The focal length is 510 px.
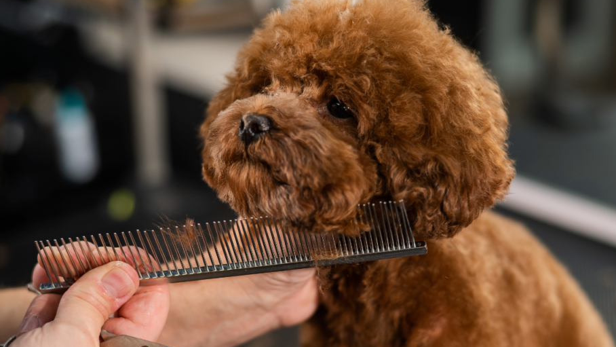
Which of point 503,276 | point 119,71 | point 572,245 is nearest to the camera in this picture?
point 503,276

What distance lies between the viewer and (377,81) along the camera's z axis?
617mm

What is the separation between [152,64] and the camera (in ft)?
7.54

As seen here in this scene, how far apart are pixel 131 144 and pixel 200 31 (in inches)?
27.8

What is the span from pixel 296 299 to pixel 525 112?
1588 mm

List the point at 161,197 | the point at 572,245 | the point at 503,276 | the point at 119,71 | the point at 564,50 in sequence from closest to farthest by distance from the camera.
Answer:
the point at 503,276, the point at 572,245, the point at 564,50, the point at 161,197, the point at 119,71

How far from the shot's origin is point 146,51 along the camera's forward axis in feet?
7.03

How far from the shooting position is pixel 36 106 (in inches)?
92.6

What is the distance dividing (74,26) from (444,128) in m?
2.90

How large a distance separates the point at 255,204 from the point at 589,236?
1.36 m

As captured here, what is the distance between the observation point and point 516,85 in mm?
2070

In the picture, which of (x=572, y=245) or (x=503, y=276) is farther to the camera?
(x=572, y=245)

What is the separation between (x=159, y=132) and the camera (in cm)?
230

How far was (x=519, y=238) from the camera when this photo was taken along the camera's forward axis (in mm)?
846

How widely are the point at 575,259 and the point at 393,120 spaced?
1121 mm

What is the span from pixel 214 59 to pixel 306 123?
6.49 ft

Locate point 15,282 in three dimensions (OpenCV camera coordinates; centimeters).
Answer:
(-78, 29, 135)

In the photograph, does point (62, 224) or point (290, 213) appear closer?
point (290, 213)

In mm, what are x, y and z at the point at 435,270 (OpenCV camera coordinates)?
(175, 134, 703)

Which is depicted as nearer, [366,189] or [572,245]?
[366,189]

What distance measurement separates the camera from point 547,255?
2.92 feet

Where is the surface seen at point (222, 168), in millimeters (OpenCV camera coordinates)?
(-106, -6, 623)

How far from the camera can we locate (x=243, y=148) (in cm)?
59
